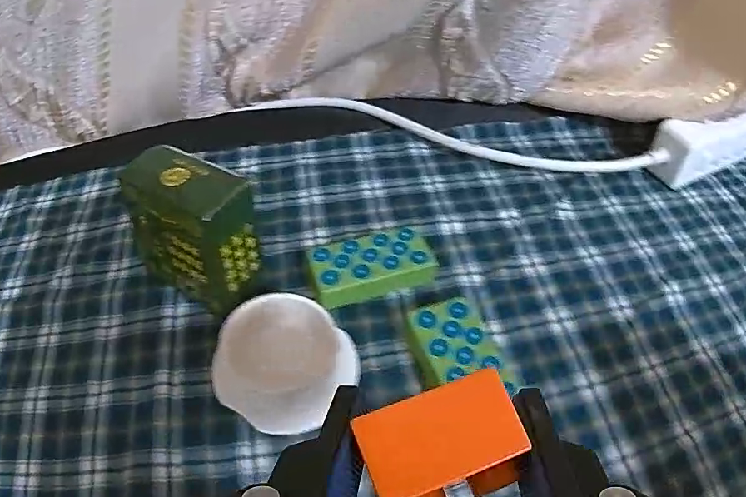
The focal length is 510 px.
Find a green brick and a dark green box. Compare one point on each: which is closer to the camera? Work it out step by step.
Green brick: at (450, 340), depth ~ 22.2 cm
Dark green box: at (191, 211), depth ~ 18.8 cm
Comparison: 18.8 < 22.2
Answer: dark green box
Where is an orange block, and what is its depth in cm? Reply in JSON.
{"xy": [440, 437], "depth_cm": 9.6}
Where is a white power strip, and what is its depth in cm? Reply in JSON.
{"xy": [694, 151], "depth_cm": 32.3}
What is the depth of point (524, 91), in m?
0.351
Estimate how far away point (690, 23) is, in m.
0.338
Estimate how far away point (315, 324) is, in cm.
21.1
